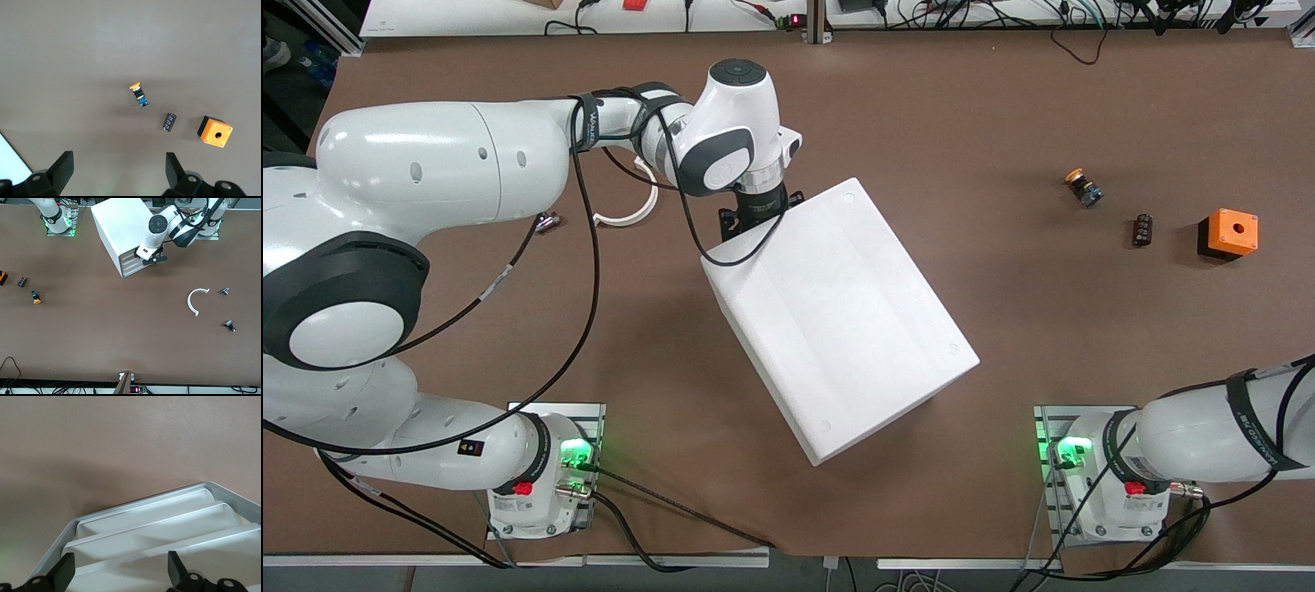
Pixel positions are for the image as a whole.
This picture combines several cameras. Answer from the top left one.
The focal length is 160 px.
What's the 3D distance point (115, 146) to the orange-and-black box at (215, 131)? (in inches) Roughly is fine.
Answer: 14 inches
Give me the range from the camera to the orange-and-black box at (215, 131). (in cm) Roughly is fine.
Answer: 52 centimeters
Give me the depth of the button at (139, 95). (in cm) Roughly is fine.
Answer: 52 centimeters
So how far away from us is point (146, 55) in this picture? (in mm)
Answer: 517 millimeters
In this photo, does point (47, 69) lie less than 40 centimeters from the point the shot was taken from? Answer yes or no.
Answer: no
